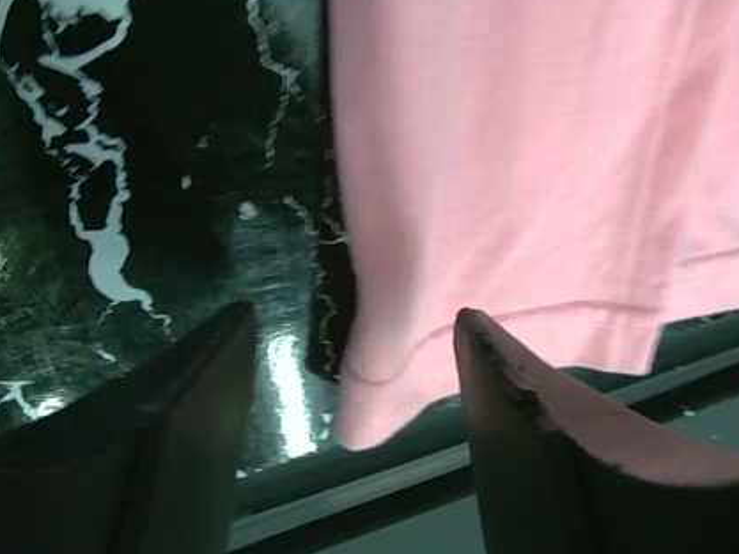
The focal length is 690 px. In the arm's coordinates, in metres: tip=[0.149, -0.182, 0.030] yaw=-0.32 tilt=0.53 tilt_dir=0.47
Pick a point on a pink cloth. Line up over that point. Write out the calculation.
Pink cloth: at (631, 50)
Going straight down, the gripper lands at: (320, 276)
Gap right in the picture ≈ 0.080 m
Gap up in the picture ≈ 0.050 m
Picture right, in the arm's axes = (cos(yaw), sin(yaw)) = (cos(-0.32), sin(-0.32)) = (0.949, -0.315)
Picture up, in the arm's axes = (-sin(yaw), cos(yaw)) = (0.315, 0.949)
Move = gap right × picture right + gap up × picture up = 0.080 × (0.949, -0.315) + 0.050 × (0.315, 0.949) = (0.092, 0.022) m
Goal = tip + move = (0.149, -0.182) + (0.092, 0.022) = (0.241, -0.160) m
Length of the move = √(0.092² + 0.022²) = 0.095 m
Lined up before the move (within 0.02 m)? 0.095 ≥ 0.02, so no
